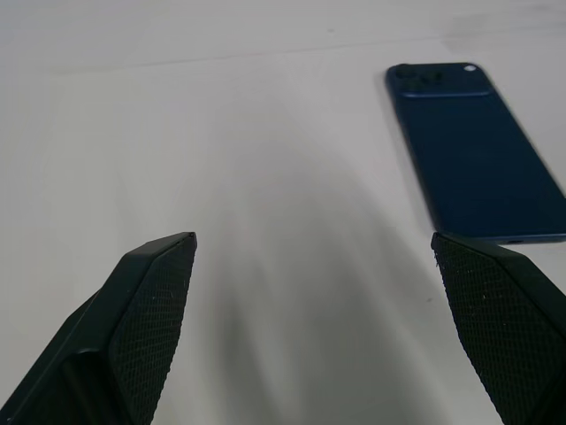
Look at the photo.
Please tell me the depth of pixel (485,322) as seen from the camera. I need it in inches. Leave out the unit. 3
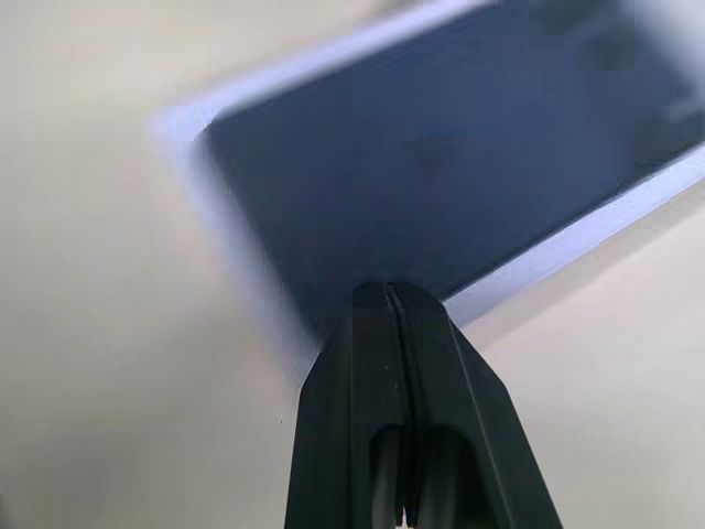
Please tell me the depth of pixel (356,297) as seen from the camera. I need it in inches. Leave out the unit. 3
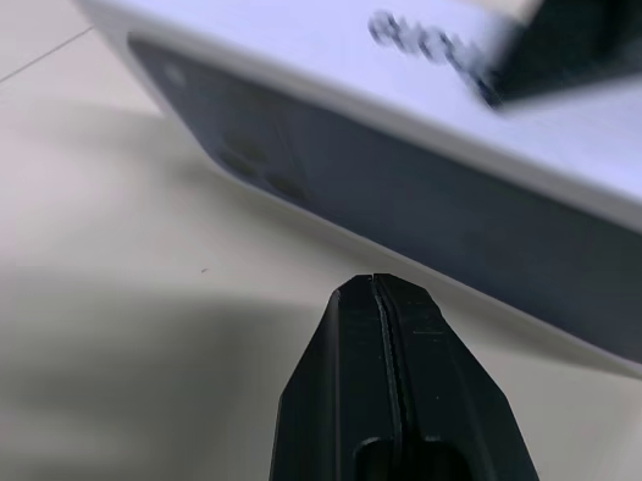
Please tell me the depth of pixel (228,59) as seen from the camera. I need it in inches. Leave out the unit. 4
